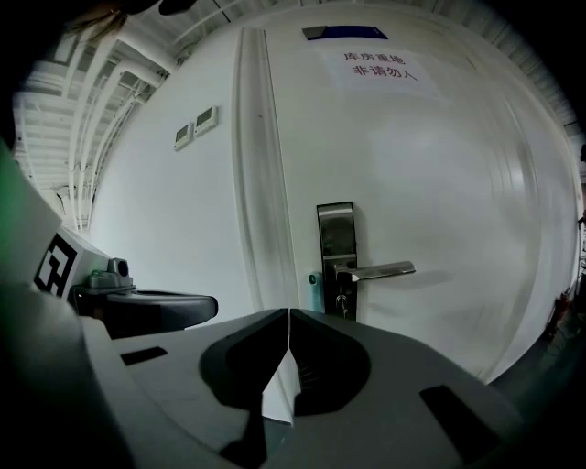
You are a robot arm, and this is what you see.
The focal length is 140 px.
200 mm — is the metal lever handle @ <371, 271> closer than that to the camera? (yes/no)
No
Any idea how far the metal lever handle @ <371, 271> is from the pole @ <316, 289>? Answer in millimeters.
119 mm
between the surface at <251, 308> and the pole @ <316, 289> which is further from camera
The surface at <251, 308>
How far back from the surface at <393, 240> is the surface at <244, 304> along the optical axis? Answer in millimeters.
88 mm
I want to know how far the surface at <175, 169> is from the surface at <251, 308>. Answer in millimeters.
530 mm
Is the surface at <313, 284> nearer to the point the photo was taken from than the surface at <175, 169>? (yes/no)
Yes
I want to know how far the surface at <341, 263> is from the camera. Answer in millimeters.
266 mm
